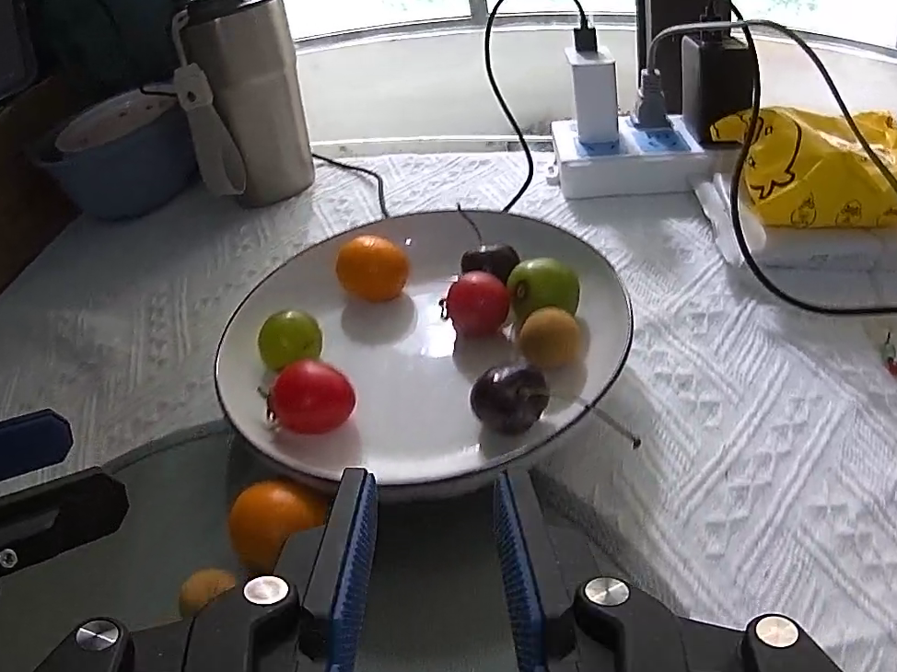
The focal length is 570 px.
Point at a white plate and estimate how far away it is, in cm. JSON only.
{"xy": [413, 429], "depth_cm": 22.3}
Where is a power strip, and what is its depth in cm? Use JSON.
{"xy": [643, 163], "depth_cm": 32.5}
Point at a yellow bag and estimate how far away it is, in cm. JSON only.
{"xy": [807, 175], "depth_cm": 22.9}
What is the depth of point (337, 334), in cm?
27.3
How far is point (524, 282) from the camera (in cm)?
24.1
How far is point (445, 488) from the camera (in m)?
0.17
